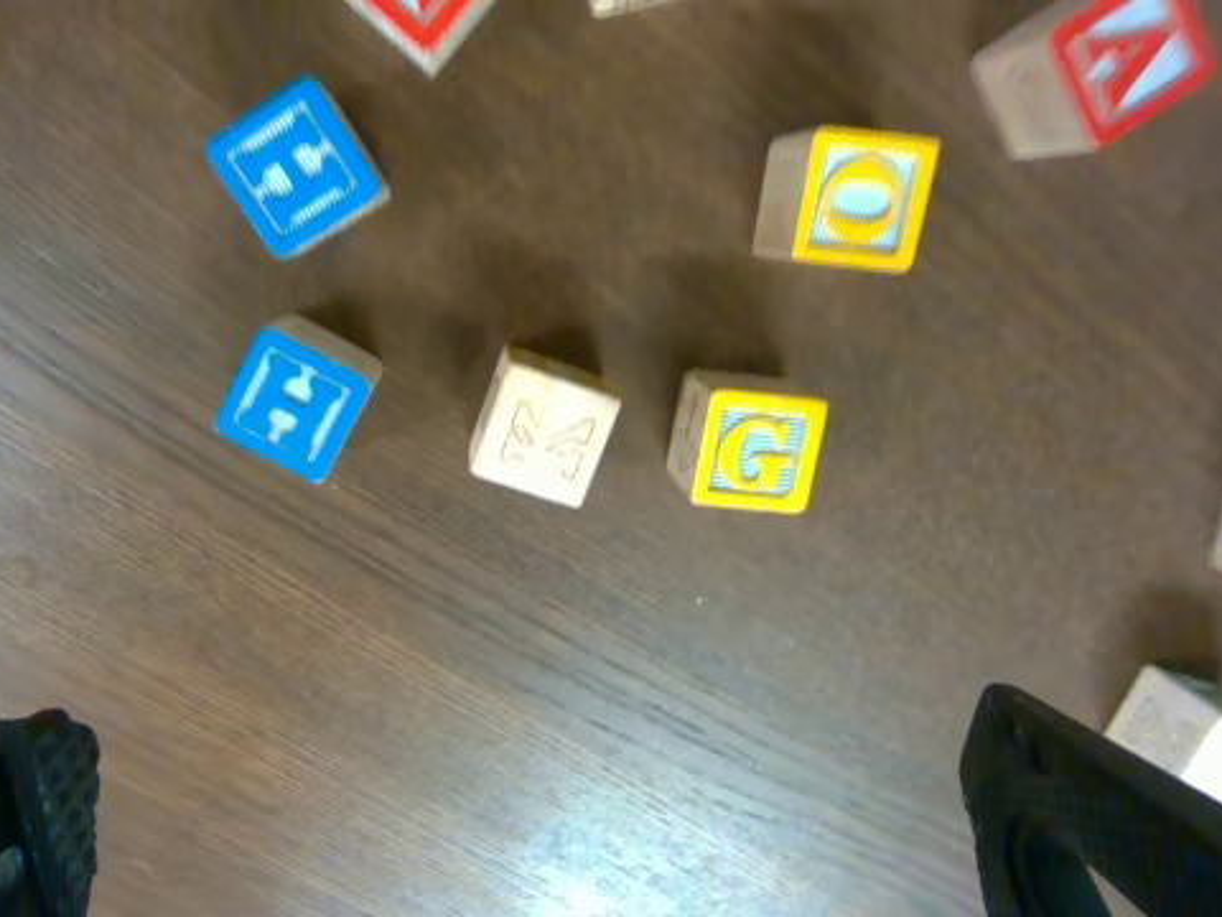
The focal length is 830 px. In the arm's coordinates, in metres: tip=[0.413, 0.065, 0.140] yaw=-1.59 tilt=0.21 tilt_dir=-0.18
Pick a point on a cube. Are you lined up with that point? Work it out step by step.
Cube: pixel (1103, 62)
Going straight down, the gripper lands at: (487, 473)
Error right in the image ≈ 0.143 m
Error up in the image ≈ 0.100 m
Image right, in the arm's axes = (cos(yaw), sin(yaw)) = (cos(-1.59), sin(-1.59)) = (-0.019, -1.000)
Image up, in the arm's axes = (-sin(yaw), cos(yaw)) = (1.000, -0.019)
Move = error right · image right + error up · image up = 0.143 · (-0.019, -1.000) + 0.100 · (1.000, -0.019) = (0.097, -0.145) m
Goal = tip + move = (0.413, 0.065) + (0.097, -0.145) = (0.510, -0.080) m
Distance to move = √(0.097² + (-0.145)²) = 0.174 m
Lined up (within 0.02 m)? 0.174 ≥ 0.02, so no
